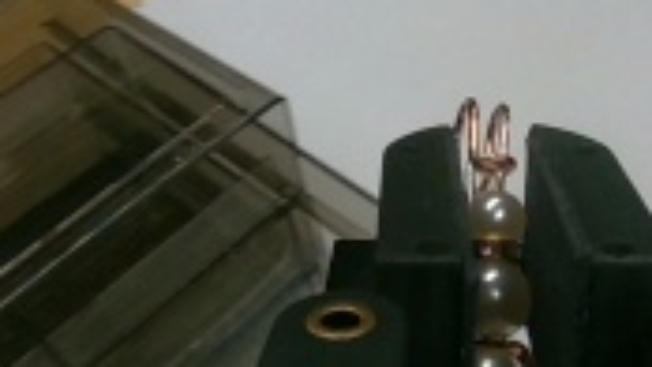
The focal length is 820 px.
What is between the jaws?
A copper-coloured wire piece with pearl-like beads, which looks like a hairpin, is between the jaws.
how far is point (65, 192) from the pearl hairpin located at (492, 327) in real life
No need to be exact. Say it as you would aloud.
two hundred twenty-four millimetres
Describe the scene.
Two dark gripper jaws are on either side of a copper-coloured wire piece with pearl-like beads. To the left is a see-through, smoky plastic box or cover. The background is a plain pale surface with a brownish area in the top left corner.
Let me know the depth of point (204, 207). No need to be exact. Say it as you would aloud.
two hundred fourteen millimetres
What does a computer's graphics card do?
It processes and produces the images that are shown on the screen.
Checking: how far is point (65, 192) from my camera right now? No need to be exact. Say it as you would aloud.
two hundred ninety-two millimetres
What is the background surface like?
It is mostly a plain, pale grey or white surface, with a brownish patch in the top left corner.
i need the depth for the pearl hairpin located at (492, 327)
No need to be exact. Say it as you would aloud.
ninety-seven millimetres
